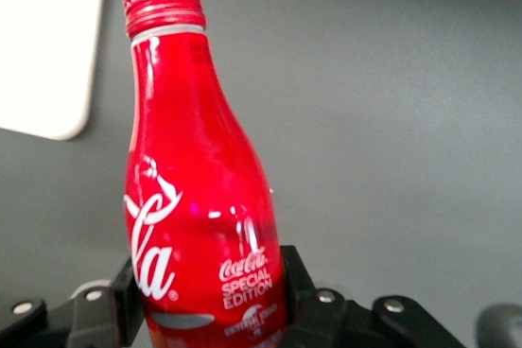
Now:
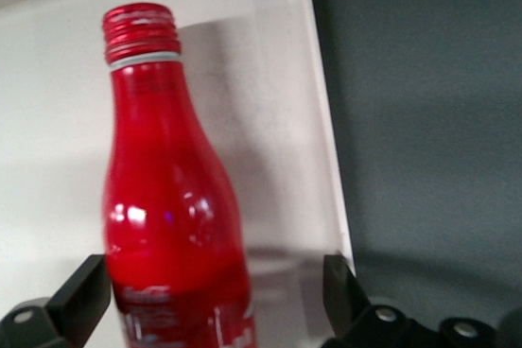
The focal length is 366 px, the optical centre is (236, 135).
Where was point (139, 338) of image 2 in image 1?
moved
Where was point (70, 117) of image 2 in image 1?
out of view
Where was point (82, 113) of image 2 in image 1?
out of view
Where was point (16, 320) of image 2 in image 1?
on the gripper
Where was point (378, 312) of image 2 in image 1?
on the gripper
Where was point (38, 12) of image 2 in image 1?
out of view
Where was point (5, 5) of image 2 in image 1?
out of view
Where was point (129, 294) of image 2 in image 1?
moved
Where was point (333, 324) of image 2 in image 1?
on the gripper
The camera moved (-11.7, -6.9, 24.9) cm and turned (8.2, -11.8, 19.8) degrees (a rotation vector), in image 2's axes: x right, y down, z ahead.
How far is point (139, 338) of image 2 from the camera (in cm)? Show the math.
In image 1: it moved, so can't triangulate
Estimated depth ≈ 12.6 cm
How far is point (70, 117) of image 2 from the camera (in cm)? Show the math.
In image 1: out of view, so can't triangulate
Estimated depth ≈ 18.6 cm
